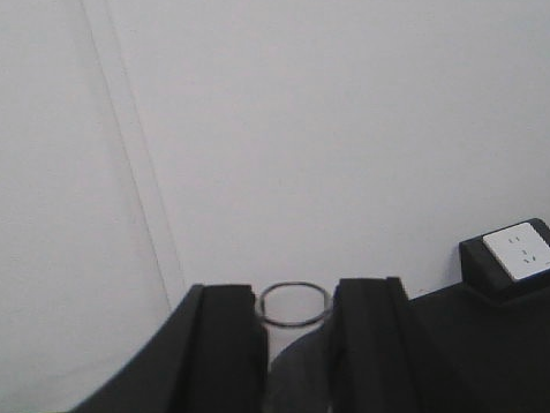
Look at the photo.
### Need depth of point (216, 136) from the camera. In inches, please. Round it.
The depth is 28 inches.

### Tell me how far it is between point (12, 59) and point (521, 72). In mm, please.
Approximately 687 millimeters.

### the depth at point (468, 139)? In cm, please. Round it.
The depth is 83 centimeters.

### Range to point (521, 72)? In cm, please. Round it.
That's 83 centimeters.

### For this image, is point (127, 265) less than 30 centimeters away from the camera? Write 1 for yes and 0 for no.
0

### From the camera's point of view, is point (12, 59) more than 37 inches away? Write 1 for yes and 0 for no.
0

